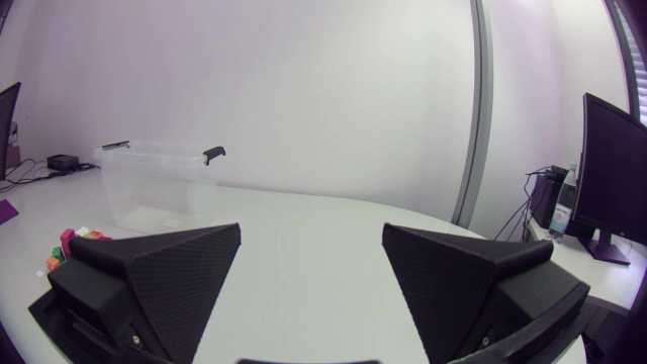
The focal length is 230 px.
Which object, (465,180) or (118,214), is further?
(465,180)

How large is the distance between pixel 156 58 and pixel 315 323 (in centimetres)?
97.4

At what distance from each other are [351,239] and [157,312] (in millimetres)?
503

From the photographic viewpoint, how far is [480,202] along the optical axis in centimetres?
86.7

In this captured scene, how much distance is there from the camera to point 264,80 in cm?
72.6

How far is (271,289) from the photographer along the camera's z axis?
0.32 metres

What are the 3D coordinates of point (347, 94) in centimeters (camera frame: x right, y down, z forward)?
(11.3, -26.0, 75.3)

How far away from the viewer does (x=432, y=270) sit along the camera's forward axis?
0.201 feet

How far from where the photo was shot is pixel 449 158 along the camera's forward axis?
828 millimetres

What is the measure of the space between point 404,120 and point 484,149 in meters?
0.32

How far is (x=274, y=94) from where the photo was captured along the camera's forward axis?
742 millimetres

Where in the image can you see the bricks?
[67,240]

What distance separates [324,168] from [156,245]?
76.3 cm

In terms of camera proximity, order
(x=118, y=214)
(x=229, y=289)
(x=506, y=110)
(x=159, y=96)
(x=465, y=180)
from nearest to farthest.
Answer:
(x=229, y=289), (x=118, y=214), (x=465, y=180), (x=159, y=96), (x=506, y=110)

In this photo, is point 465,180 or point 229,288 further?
point 465,180

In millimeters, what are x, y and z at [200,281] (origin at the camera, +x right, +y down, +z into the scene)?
(-38, 37, 64)

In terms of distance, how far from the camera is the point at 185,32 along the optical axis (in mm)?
648

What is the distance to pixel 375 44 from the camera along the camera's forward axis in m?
0.71
